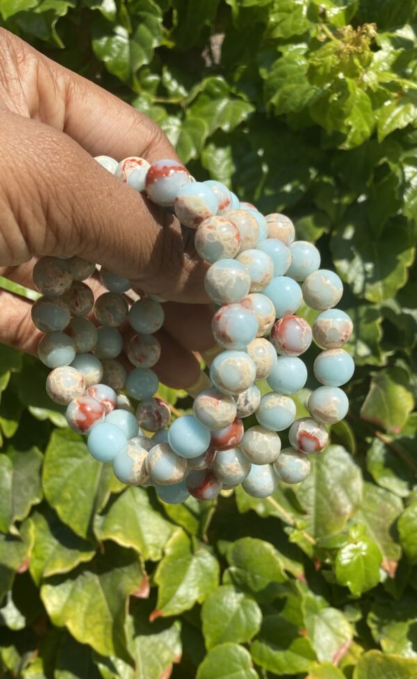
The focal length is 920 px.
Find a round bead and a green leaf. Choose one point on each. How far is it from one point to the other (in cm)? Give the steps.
Round bead: pixel (234, 326), depth ≈ 18.8 cm
Green leaf: pixel (96, 599), depth ≈ 34.4 cm
Offset across the image ≈ 11.0 cm
Depth offset = 34.4 − 18.8 = 15.6 cm
Total distance = √(offset across the image² + depth offset²) = √(11.0² + 15.6²) = 19.1 cm
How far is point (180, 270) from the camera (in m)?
0.215
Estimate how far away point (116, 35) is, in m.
0.315
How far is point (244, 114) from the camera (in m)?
0.323
